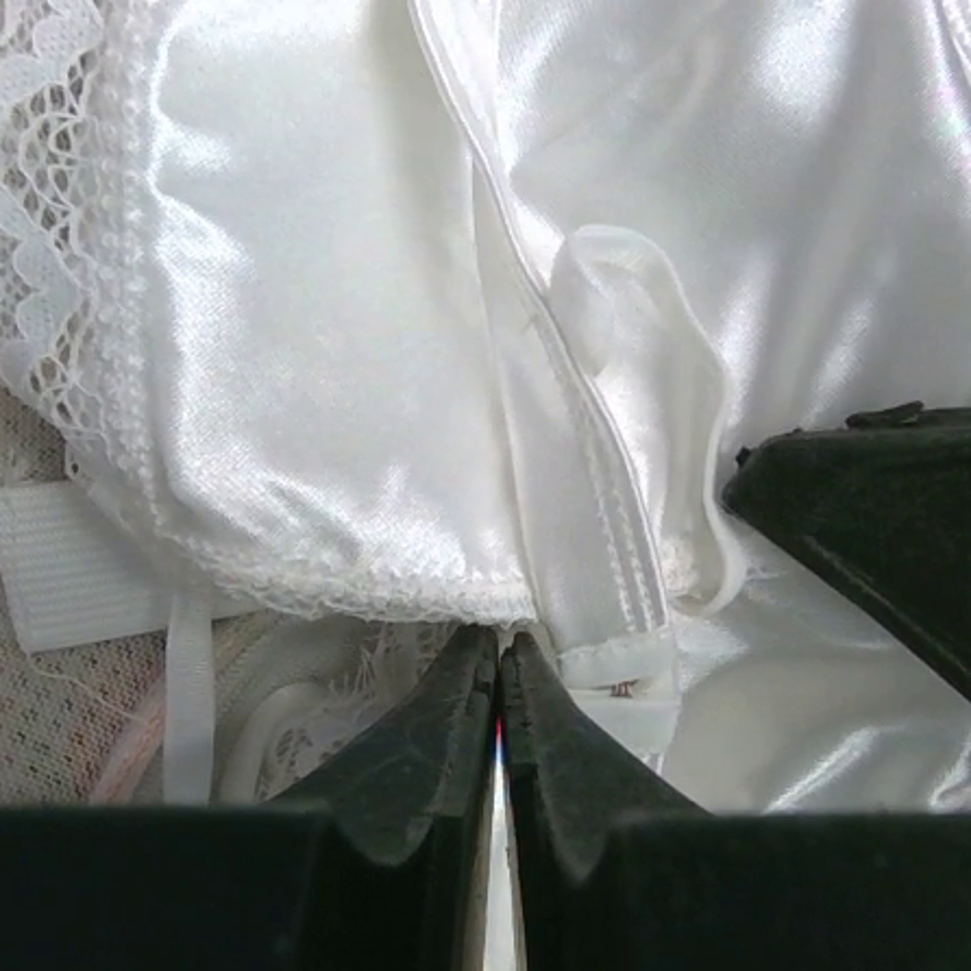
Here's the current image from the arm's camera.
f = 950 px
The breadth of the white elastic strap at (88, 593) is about 1.7 cm.
